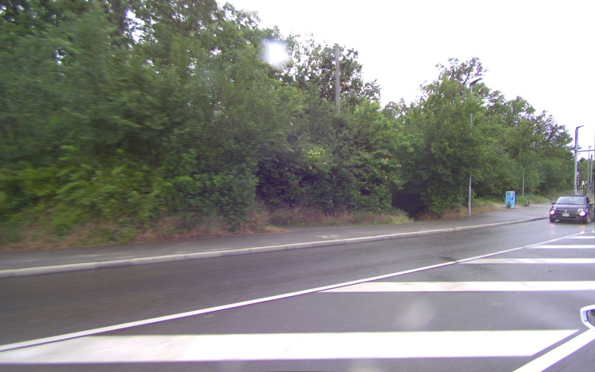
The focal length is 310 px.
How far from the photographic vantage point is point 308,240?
8685 mm

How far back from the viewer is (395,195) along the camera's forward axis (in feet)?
79.0

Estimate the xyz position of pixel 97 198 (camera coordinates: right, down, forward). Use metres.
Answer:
(-5.53, 0.28, 8.35)

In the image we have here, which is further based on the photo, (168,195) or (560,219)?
(560,219)

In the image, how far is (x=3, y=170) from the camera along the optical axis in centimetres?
793

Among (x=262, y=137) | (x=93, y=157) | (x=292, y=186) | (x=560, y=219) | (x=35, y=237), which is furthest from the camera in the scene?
(x=560, y=219)

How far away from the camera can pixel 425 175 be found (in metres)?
18.1

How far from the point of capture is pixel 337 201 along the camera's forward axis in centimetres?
1554

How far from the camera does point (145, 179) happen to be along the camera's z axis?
9487mm

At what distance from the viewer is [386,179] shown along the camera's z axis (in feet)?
53.5

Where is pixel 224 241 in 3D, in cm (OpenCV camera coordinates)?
(-258, 175, 1048)

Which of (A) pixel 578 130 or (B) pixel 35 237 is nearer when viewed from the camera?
(B) pixel 35 237

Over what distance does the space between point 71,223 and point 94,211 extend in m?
0.60

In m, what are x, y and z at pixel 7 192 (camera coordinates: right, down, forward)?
(-7.91, 0.11, 8.25)

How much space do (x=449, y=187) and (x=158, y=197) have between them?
16.7 meters

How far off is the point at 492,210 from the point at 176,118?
2096cm

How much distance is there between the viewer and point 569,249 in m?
8.14

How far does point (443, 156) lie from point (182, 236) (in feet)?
46.3

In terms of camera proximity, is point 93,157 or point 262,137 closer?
point 93,157

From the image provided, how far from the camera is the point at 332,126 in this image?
1662cm

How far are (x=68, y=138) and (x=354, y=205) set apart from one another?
12400 mm

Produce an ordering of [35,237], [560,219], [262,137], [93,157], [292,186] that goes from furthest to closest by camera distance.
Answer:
[560,219], [292,186], [262,137], [93,157], [35,237]

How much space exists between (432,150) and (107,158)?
54.3 ft
